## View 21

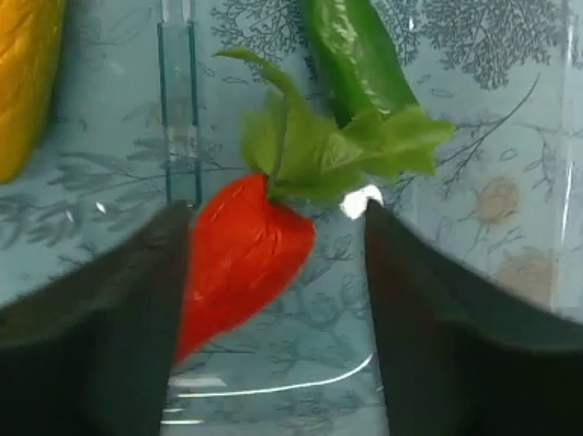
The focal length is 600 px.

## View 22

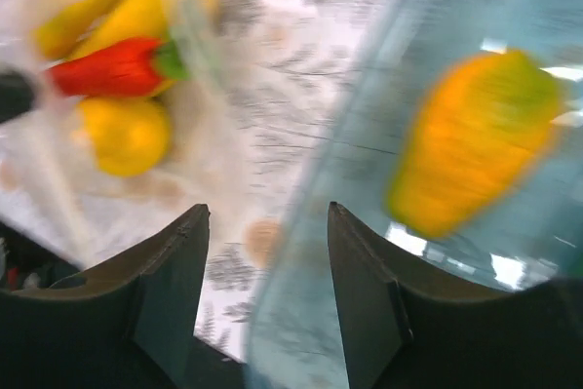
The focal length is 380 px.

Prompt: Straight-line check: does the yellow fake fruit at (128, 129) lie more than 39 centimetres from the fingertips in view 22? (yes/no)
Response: No

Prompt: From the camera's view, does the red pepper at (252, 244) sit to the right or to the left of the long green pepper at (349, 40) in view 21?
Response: left

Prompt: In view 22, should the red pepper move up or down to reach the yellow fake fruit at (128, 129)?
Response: down

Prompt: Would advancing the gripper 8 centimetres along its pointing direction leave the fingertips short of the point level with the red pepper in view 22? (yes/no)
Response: Yes

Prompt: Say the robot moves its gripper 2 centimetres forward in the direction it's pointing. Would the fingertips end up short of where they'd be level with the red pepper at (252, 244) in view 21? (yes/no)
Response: No

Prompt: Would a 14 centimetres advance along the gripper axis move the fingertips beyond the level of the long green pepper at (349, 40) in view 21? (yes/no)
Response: Yes

